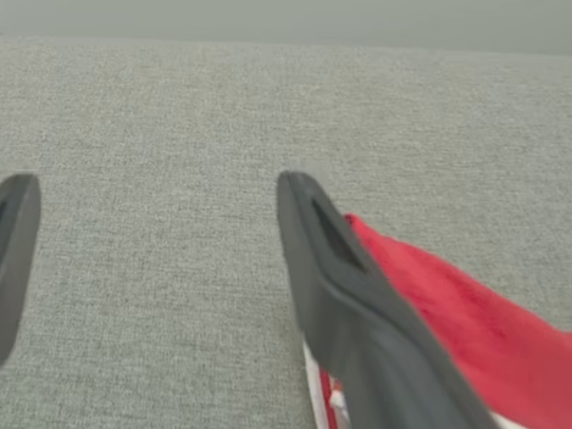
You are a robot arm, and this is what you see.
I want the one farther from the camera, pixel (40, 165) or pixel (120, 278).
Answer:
That's pixel (40, 165).
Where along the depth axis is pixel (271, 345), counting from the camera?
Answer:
The depth is 23.3 centimetres.
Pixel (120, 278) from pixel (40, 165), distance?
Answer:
8.9 centimetres
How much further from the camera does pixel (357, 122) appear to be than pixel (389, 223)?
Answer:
6.1 centimetres, approximately.
